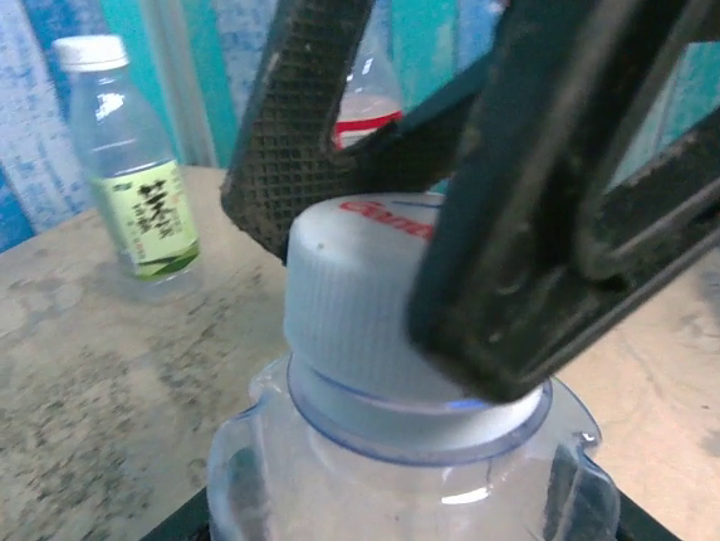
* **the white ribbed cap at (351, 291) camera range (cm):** 5.6
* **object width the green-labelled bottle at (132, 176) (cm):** 6.1
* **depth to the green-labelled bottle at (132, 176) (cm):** 35.5
